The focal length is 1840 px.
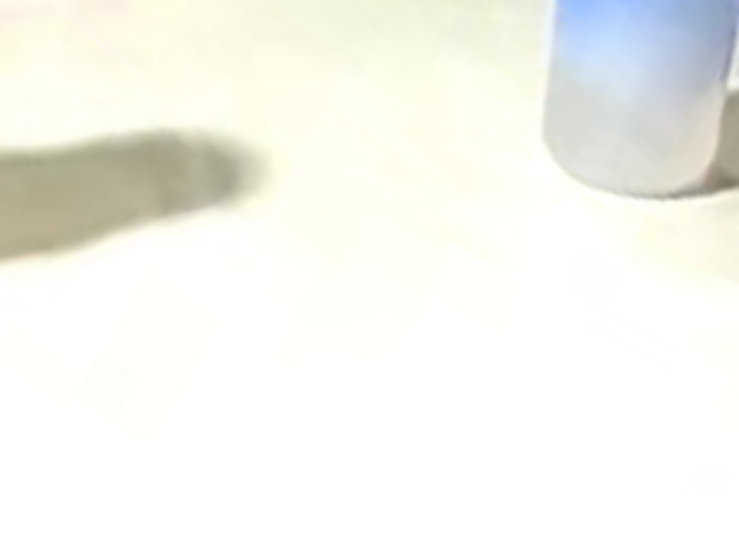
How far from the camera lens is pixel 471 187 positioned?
0.722 m

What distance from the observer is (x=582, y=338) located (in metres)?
0.671

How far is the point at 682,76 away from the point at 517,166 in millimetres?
74

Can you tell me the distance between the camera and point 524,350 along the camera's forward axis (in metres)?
0.678

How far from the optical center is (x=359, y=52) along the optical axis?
0.822m

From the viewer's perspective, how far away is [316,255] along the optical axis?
673mm

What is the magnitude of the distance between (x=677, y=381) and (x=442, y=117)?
16.2cm

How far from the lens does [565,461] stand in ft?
2.240

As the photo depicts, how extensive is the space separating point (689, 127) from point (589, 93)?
42 millimetres

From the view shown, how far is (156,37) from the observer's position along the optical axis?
823mm

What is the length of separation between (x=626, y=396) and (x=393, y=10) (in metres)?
0.272

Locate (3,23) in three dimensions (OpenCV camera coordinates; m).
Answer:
(-0.162, -0.113, 0.815)

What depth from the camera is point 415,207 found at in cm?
71.6

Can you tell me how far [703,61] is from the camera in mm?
709

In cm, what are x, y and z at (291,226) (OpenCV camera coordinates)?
(-2.9, -1.9, 68.8)

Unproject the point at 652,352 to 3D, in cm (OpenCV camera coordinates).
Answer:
(10.3, 2.7, 66.7)

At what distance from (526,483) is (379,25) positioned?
26.1cm

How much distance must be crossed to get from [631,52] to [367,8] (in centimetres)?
19.8
